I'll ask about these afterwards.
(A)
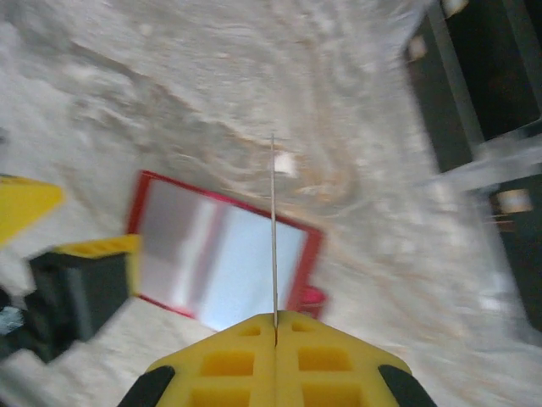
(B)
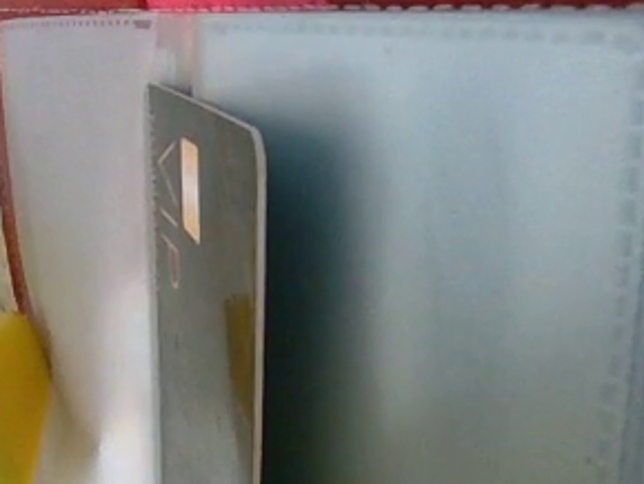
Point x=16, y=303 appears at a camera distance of 189 mm.
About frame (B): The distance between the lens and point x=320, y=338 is 90 mm.
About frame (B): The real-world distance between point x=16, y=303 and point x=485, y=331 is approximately 142 mm.
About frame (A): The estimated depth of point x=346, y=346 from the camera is 71 mm.
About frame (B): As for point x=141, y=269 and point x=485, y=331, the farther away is point x=141, y=269.
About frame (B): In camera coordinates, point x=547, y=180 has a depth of 66 mm.
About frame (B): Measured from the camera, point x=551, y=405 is 70 mm away.
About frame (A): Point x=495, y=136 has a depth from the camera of 163 mm.
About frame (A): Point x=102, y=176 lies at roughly 305 mm from the camera.
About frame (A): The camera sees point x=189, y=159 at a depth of 276 mm.
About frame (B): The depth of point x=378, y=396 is 84 mm.
